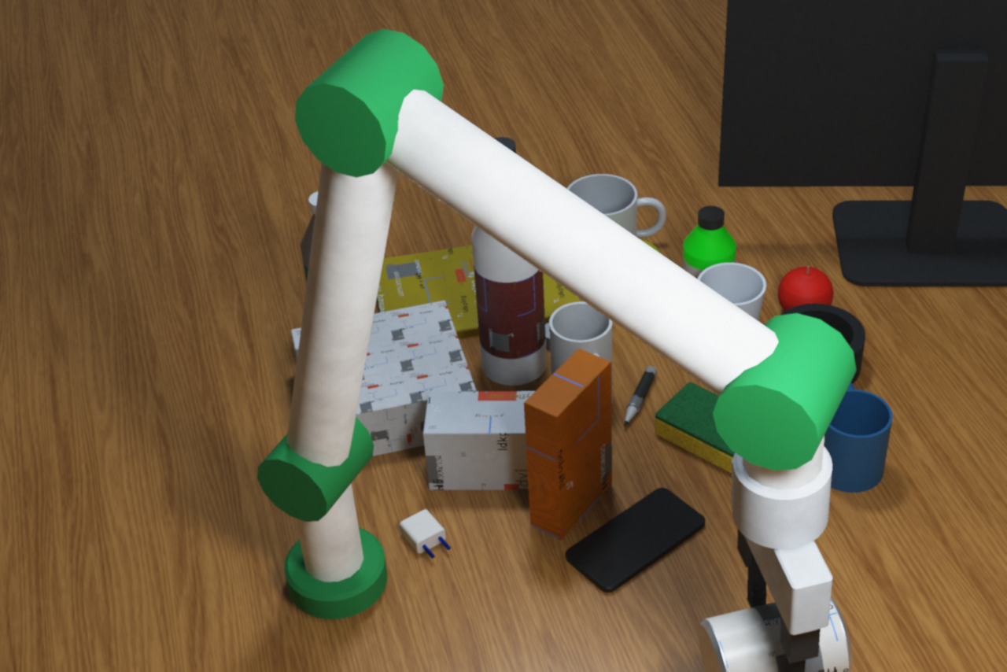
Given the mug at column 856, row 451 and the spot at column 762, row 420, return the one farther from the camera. The mug at column 856, row 451.
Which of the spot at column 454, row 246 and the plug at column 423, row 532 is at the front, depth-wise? The plug at column 423, row 532.
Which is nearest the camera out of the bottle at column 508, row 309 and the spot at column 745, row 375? The spot at column 745, row 375.
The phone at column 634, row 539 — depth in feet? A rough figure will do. 5 feet.
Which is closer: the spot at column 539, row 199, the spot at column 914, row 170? The spot at column 539, row 199.
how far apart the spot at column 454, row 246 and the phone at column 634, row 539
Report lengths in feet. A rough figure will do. 2 feet.
